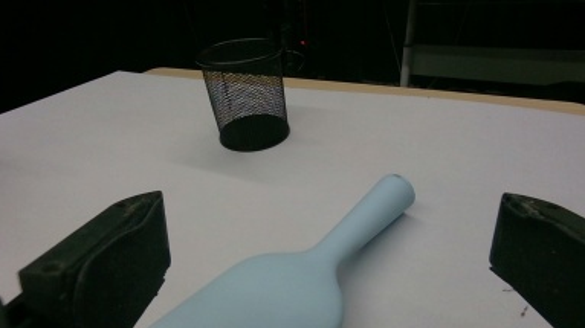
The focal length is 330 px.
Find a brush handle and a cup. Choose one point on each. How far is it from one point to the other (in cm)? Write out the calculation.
Brush handle: at (388, 200), depth ≈ 23.8 cm
Cup: at (239, 63), depth ≈ 30.6 cm
Offset across the image ≈ 17.1 cm
Depth offset = 30.6 − 23.8 = 6.8 cm
Distance = √(offset across the image² + depth offset²) = √(17.1² + 6.8²) = 18.4 cm
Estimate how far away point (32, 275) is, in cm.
5.2
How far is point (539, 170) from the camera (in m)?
0.29
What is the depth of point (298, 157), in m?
0.34
